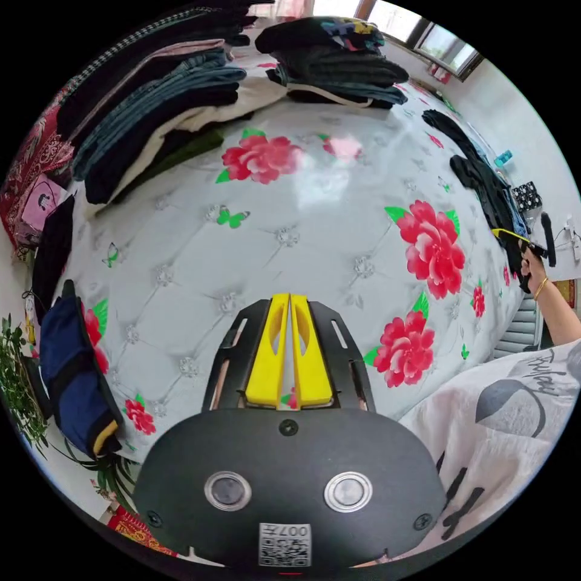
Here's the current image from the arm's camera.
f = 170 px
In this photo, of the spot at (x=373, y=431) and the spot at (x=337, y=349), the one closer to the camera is the spot at (x=373, y=431).
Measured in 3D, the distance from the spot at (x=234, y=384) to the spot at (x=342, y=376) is 0.05 m.
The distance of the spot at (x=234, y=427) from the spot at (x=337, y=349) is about 0.06 m.
